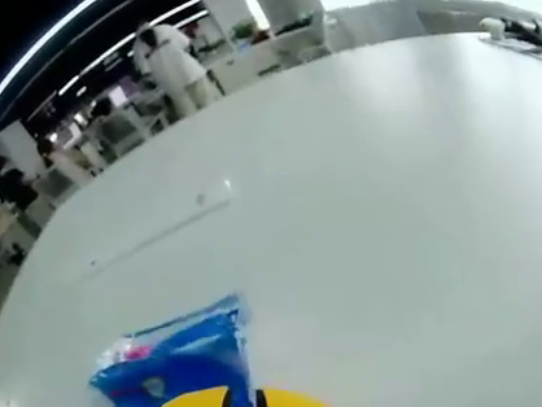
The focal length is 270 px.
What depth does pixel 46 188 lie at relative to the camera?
201.8 cm

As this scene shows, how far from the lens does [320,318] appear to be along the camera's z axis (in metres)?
0.18

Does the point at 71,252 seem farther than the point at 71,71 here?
No

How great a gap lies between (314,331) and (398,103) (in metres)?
0.38

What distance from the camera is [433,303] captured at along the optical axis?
153mm

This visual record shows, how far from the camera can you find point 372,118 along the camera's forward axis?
14.80 inches

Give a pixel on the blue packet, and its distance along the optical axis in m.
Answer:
[176,368], 0.152 m

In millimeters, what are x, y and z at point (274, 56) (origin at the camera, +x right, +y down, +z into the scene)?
(91, -1815, 3031)

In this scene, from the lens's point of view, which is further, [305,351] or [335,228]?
[335,228]

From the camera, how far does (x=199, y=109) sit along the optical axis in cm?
249.2

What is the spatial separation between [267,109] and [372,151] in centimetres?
32.2

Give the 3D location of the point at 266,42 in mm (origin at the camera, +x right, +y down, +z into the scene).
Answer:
(8, -1873, 2776)

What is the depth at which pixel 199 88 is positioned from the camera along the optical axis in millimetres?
2367

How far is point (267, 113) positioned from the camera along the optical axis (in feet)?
1.81

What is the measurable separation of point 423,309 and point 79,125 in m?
3.47

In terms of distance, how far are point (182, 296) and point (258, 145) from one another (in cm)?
27.5

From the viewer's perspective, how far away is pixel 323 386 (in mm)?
139
